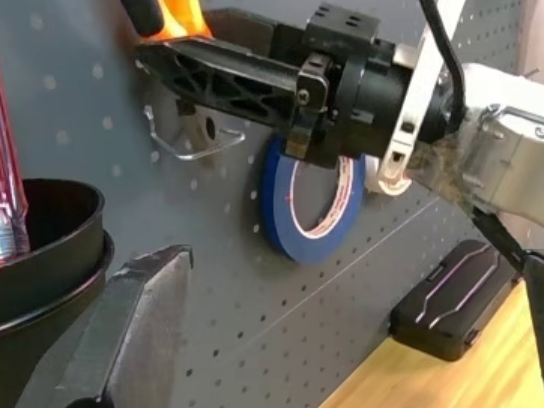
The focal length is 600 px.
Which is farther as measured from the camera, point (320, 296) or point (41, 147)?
point (320, 296)

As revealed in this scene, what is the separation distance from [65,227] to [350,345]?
38.1 cm

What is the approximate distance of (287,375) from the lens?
47.5 cm

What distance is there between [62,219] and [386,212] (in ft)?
1.230

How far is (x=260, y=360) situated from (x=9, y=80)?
270 mm

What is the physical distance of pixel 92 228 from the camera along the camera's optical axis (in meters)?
0.176

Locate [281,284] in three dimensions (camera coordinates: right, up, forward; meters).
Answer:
(0.007, -0.060, 0.439)

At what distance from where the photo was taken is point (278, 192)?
0.389 m

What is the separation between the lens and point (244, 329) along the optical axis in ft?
1.363

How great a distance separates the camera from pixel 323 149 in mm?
283

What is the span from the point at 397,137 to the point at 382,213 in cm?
28.6

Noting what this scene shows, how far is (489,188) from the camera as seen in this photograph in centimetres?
27.3

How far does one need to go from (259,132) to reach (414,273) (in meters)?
0.321

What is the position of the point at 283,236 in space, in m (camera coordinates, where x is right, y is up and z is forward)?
(0.008, -0.022, 0.402)

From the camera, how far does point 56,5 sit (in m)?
0.262

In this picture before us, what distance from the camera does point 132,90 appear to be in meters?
0.302

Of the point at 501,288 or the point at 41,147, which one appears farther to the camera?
the point at 501,288

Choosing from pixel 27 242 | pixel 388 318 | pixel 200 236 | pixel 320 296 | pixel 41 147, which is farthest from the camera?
pixel 388 318

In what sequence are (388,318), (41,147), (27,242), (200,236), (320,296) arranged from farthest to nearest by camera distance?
(388,318), (320,296), (200,236), (41,147), (27,242)

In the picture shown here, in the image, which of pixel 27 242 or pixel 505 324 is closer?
pixel 27 242

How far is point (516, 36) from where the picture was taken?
0.722m

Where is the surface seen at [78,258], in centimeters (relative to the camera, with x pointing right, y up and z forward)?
(-5.4, -1.6, 17.0)

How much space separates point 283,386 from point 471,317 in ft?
0.752
